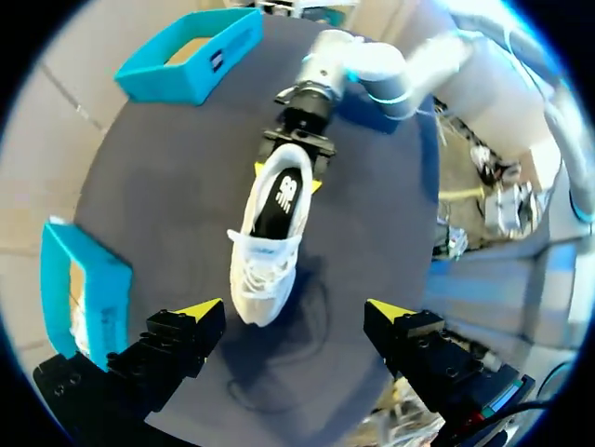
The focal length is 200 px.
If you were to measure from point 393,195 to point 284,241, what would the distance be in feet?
0.934

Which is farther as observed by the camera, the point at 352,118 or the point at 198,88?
the point at 352,118

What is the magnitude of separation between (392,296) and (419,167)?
1.065ft

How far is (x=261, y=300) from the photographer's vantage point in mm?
266

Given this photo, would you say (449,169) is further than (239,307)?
Yes

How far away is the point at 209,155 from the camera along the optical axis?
36.0 cm

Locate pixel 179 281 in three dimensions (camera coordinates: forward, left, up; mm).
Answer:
(324, 225, -104)

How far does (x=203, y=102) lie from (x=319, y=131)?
316 millimetres

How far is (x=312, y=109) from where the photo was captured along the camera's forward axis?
0.790 feet

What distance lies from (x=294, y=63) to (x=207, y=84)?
0.833 feet

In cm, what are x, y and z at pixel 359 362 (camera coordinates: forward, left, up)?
(33.7, -13.7, -29.1)

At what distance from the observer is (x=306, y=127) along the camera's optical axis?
0.933 ft

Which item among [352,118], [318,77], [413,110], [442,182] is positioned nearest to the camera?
[318,77]

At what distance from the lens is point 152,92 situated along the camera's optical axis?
315 millimetres

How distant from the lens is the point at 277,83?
0.402m

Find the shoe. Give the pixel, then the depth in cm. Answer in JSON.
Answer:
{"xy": [270, 232], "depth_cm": 32.1}

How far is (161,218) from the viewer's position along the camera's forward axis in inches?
13.14

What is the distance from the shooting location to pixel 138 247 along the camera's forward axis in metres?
0.319
